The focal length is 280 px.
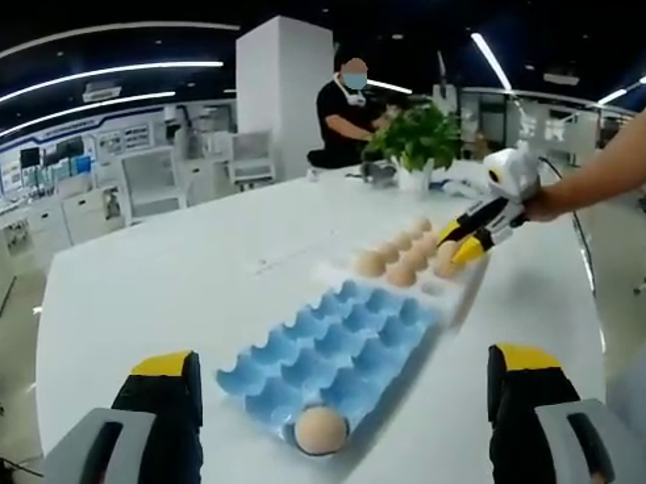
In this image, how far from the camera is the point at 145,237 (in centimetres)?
67.9

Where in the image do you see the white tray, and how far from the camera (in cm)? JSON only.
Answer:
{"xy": [454, 290], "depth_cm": 35.1}

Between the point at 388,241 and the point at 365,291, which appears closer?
the point at 365,291

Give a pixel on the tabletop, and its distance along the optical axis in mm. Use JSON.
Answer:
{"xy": [173, 283], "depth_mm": 460}

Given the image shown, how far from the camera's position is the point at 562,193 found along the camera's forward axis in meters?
0.294

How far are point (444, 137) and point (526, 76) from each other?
19.505 ft

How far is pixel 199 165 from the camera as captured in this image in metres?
2.590

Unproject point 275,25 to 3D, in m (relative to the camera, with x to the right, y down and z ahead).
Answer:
(-0.668, -2.757, 2.774)

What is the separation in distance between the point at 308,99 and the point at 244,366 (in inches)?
146.85

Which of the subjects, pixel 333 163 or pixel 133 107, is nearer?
pixel 333 163

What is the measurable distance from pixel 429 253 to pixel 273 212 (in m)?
0.509

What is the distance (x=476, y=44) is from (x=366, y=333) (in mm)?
5116

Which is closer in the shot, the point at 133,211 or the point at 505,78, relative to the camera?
the point at 133,211

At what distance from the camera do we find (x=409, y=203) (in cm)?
84.8

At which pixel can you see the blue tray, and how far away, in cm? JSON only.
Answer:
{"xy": [344, 355], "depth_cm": 26.8}

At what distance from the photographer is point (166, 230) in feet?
2.359

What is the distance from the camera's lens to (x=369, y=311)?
13.26 inches

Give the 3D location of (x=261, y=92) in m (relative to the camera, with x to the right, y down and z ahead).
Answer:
(-0.868, -1.997, 3.337)

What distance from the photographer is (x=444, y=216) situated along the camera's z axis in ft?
2.368

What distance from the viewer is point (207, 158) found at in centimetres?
290.2
